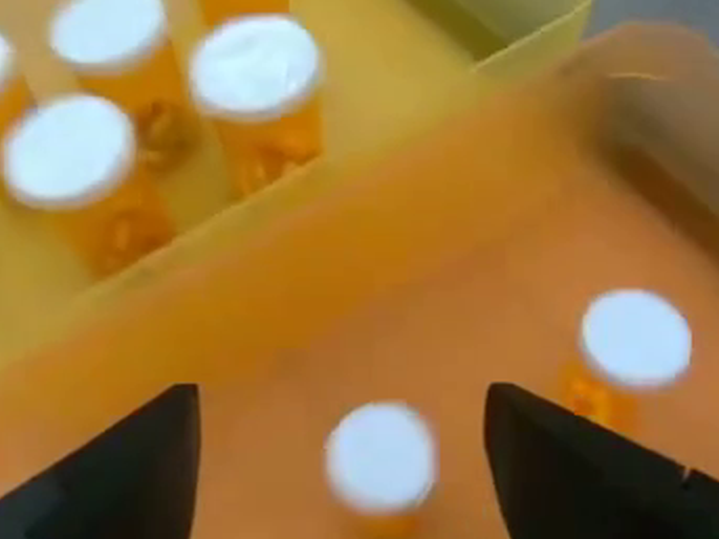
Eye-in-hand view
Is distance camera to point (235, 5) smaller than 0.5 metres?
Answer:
Yes
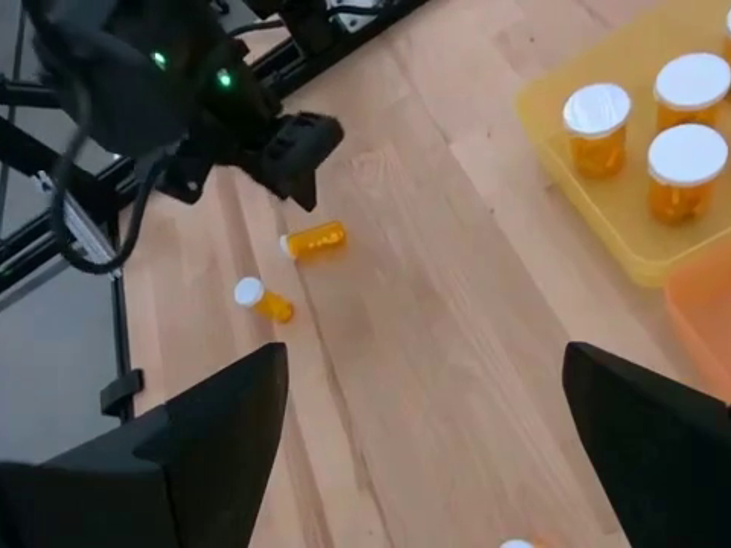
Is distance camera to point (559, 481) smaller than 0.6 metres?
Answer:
Yes
